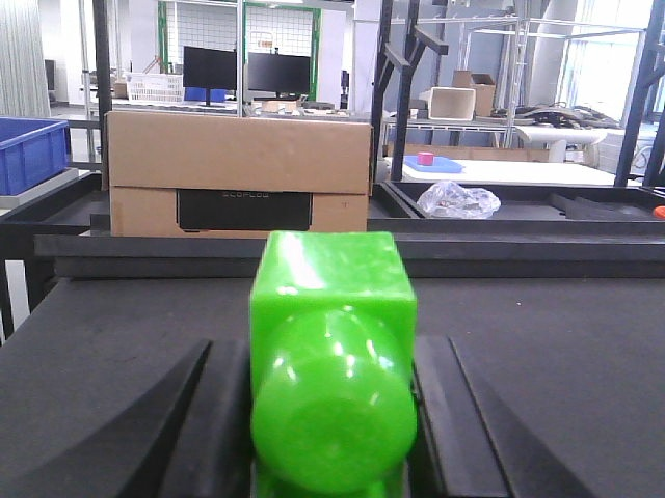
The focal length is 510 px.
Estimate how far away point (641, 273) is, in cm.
100.9
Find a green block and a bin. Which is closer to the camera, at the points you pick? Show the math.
Green block: at (333, 296), depth ≈ 9.4 cm
Bin: at (30, 155), depth ≈ 143.0 cm
Comparison: 9.4 < 143.0
Answer: green block
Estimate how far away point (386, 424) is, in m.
0.083
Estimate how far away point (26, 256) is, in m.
1.202
